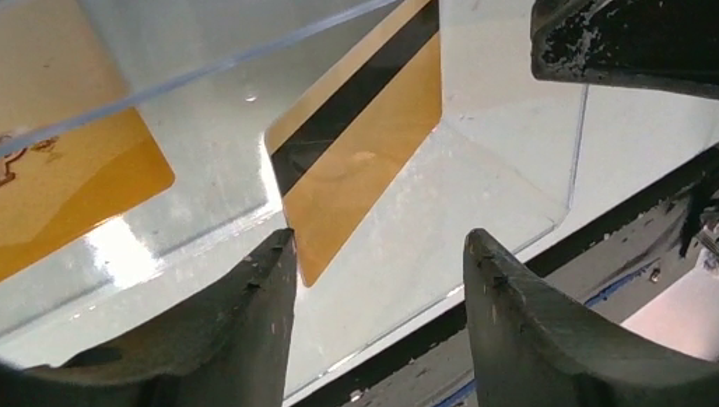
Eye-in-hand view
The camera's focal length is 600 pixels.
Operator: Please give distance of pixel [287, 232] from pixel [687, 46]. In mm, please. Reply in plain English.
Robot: That's roughly 98 mm.
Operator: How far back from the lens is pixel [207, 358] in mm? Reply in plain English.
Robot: Approximately 75 mm.
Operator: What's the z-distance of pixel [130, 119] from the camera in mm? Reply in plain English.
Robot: Pixel [130, 119] sits about 146 mm away.
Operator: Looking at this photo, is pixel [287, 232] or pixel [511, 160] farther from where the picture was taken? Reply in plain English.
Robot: Pixel [511, 160] is more distant.
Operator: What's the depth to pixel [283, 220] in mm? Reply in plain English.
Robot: Close to 205 mm.
